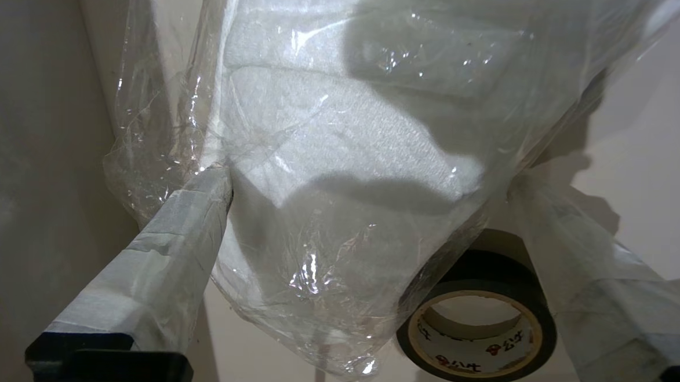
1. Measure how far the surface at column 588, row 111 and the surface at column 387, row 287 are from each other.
Best guess: 0.092 metres.
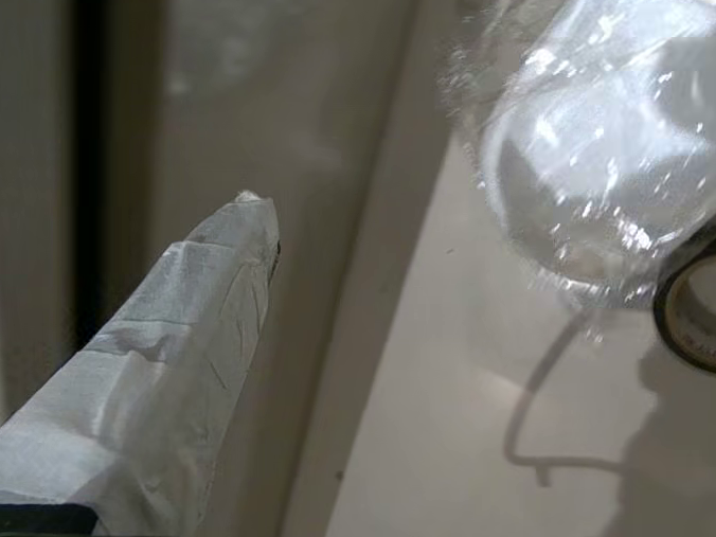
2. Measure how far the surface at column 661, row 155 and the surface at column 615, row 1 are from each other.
Best guess: 0.054 metres.
